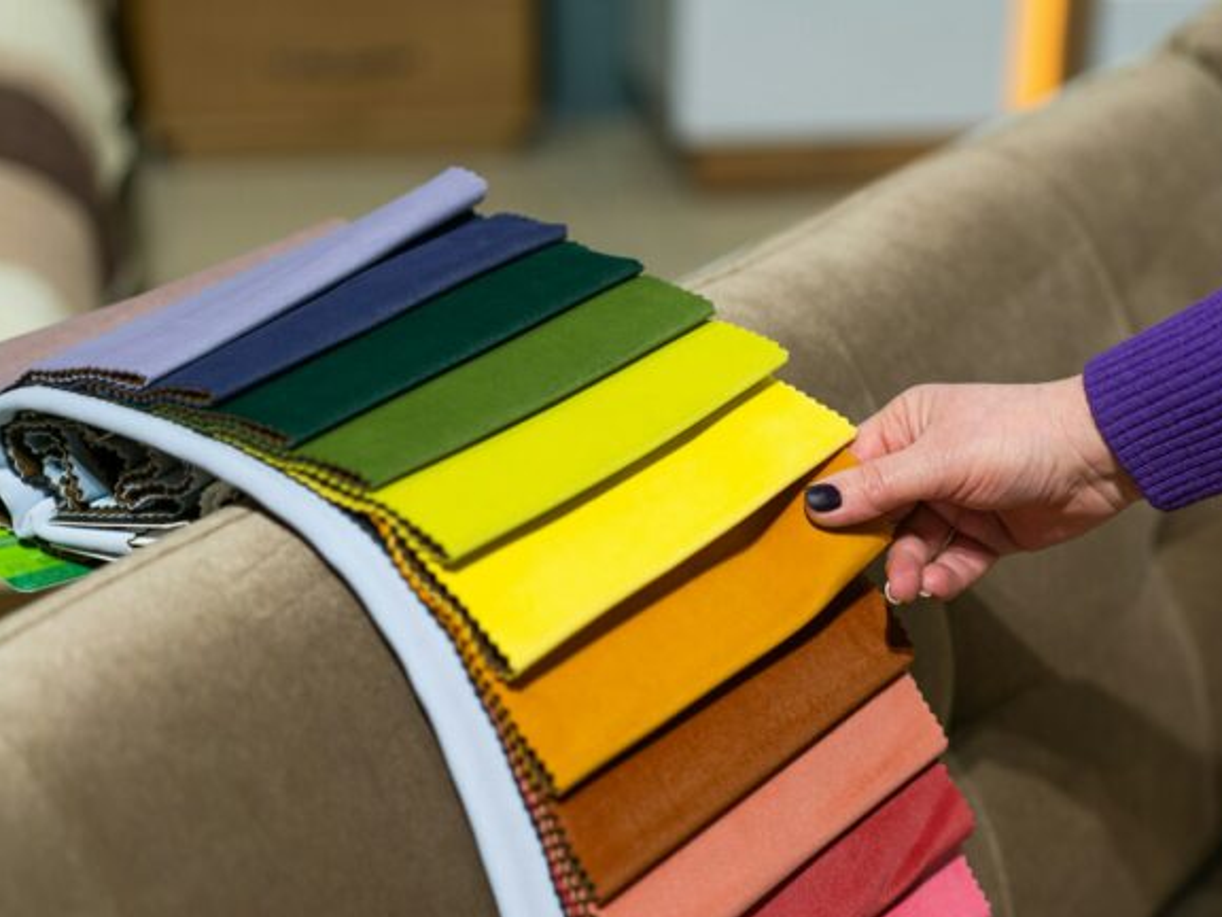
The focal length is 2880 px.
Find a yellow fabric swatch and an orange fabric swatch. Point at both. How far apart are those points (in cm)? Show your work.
Yellow fabric swatch: at (643, 525), depth ~ 118.8 cm
Orange fabric swatch: at (684, 635), depth ~ 119.2 cm
Offset across the image ~ 4.9 cm
Depth offset = 119.2 - 118.8 = 0.4 cm
Distance = sqrt(offset across the image**2 + depth offset**2) = sqrt(4.9**2 + 0.4**2) = 4.9 cm
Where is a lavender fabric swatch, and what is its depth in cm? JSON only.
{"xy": [268, 287], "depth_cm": 126.0}
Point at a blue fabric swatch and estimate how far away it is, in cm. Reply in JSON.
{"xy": [363, 304], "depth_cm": 124.3}
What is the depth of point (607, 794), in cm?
116.0
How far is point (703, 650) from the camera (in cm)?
119.3
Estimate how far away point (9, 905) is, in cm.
104.5
